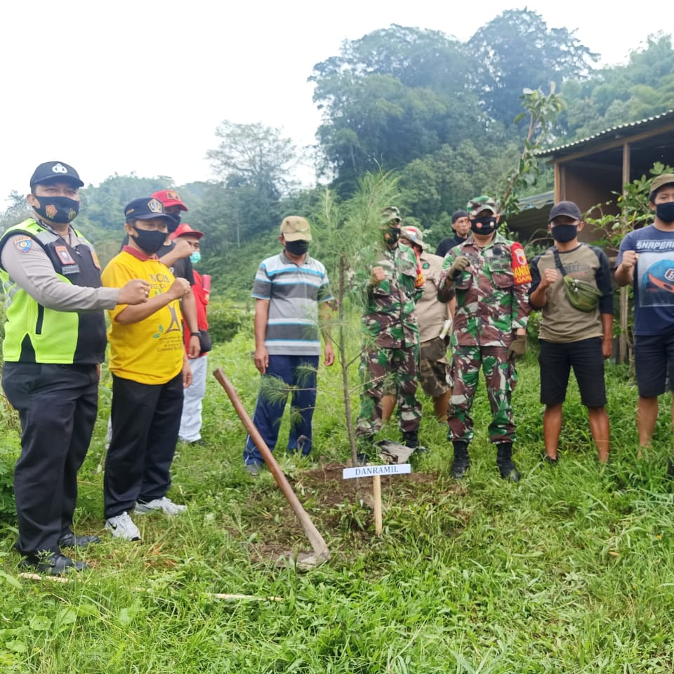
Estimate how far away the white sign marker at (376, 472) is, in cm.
291.2
